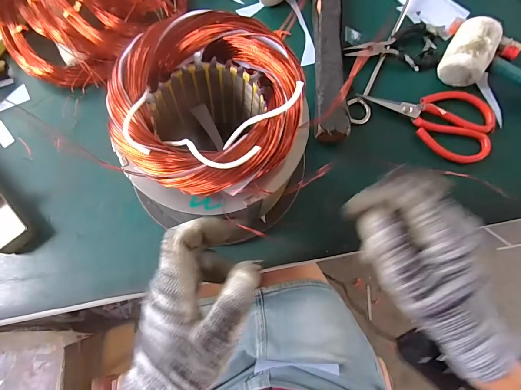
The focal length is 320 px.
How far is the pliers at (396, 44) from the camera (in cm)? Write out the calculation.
Opposite edges: (345, 46), (436, 66)
Physical span parallel to the image plane ≈ 11.9 cm
Span in pixels = sqrt((436 - 345)^2 + (66 - 46)^2) = 93 px
Distance = focal length * physical span / span in pixels = 320 * 11.9 / 93 = 40.9 cm
